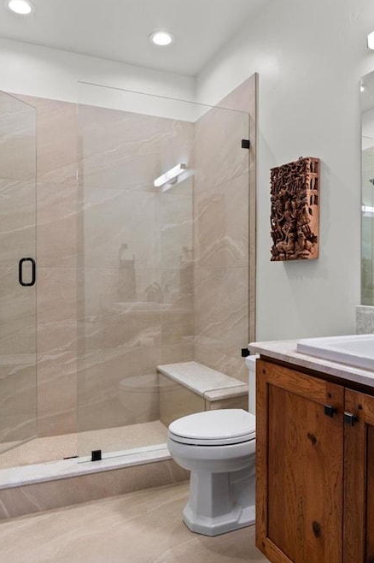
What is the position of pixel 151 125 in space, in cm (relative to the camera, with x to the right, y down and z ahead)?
(-23, -100, 275)

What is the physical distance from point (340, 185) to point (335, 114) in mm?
341

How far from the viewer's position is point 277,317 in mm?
2479

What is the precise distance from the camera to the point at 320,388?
1.30 metres

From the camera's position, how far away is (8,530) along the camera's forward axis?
2.03 metres

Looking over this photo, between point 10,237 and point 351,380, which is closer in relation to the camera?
point 351,380

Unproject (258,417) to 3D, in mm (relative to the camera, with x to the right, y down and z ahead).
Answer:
(262, 497, 1630)

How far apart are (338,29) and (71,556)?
257 centimetres

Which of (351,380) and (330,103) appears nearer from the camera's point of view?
(351,380)

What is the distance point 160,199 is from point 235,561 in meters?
1.94

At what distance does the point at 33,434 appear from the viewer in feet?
9.56

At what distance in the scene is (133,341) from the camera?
109 inches

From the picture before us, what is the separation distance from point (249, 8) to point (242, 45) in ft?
0.81

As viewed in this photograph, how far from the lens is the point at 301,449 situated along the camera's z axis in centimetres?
139

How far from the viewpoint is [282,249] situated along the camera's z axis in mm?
2314

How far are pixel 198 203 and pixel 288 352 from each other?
5.23 ft

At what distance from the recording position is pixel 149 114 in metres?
2.78

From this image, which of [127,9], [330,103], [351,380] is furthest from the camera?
[127,9]

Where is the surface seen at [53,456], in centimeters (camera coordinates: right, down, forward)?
(-79, 102, 262)

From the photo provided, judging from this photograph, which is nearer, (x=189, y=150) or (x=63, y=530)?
(x=63, y=530)

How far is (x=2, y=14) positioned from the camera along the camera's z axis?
8.57 ft

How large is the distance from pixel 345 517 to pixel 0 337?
2.22m

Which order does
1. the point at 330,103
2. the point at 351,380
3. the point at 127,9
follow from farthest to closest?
the point at 127,9 → the point at 330,103 → the point at 351,380
